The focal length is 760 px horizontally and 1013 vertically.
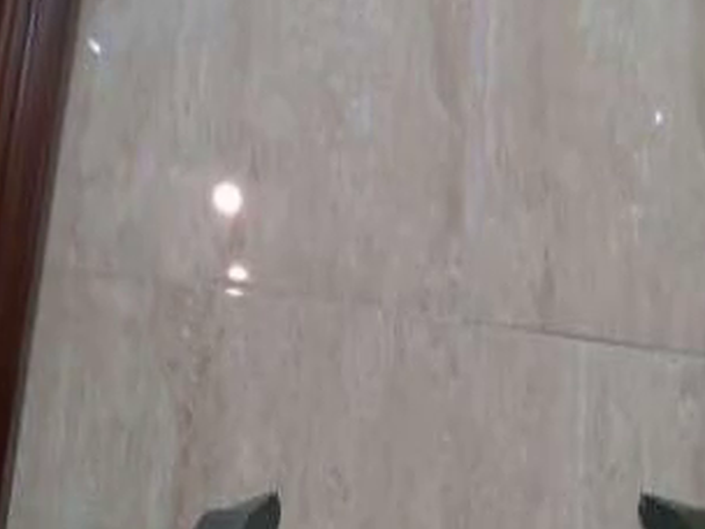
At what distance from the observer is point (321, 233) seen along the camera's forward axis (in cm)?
46.3

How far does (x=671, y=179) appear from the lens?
50.0 cm

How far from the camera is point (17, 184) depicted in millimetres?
429

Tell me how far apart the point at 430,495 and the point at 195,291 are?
16.3 centimetres

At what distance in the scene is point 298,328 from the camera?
17.70 inches

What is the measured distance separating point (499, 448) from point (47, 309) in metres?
0.27

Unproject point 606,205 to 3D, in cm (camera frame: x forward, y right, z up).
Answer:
(49.0, 17.1, 3.0)

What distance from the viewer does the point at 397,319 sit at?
45.8 centimetres

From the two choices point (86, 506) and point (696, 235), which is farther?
point (696, 235)

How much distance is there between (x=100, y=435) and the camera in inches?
16.79

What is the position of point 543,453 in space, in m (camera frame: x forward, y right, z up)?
(0.451, 0.118, -0.086)

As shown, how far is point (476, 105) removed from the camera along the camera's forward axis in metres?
0.49

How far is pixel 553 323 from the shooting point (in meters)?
0.47

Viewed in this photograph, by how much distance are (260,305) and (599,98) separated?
0.25 meters

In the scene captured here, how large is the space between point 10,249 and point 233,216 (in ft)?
0.39

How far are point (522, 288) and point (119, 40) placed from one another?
27.4 cm

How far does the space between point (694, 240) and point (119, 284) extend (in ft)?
1.21

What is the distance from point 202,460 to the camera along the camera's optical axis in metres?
0.43

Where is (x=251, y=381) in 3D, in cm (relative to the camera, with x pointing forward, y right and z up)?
(44.1, -5.6, -5.0)
